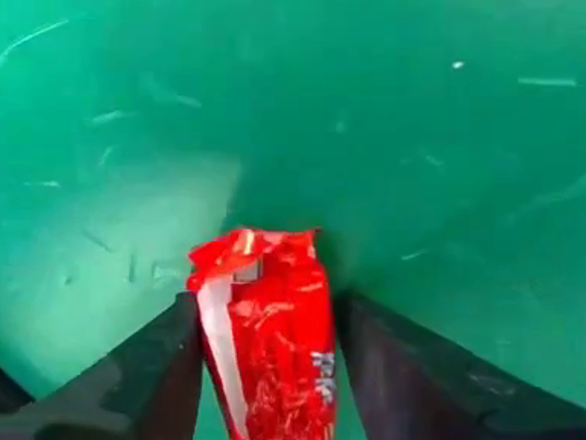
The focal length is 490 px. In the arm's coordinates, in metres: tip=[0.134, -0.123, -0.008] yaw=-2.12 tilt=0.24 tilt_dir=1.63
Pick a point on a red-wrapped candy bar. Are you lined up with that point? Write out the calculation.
Red-wrapped candy bar: pixel (258, 281)
Where the gripper would land: (275, 313)
Gap right in the picture ≈ -0.003 m
Gap up in the picture ≈ 0.015 m
Picture right, in the arm's axes = (cos(yaw), sin(yaw)) = (cos(-2.12), sin(-2.12)) = (-0.522, -0.853)
Picture up, in the arm's axes = (-sin(yaw), cos(yaw)) = (0.853, -0.522)
Move = gap right × picture right + gap up × picture up = -0.003 × (-0.522, -0.853) + 0.015 × (0.853, -0.522) = (0.014, -0.005) m
New position = tip + move = (0.134, -0.123) + (0.014, -0.005) = (0.148, -0.128) m
Length of the move = √(0.014² + (-0.005)²) = 0.015 m
Lined up (within 0.02 m)? 0.015 < 0.02, so yes
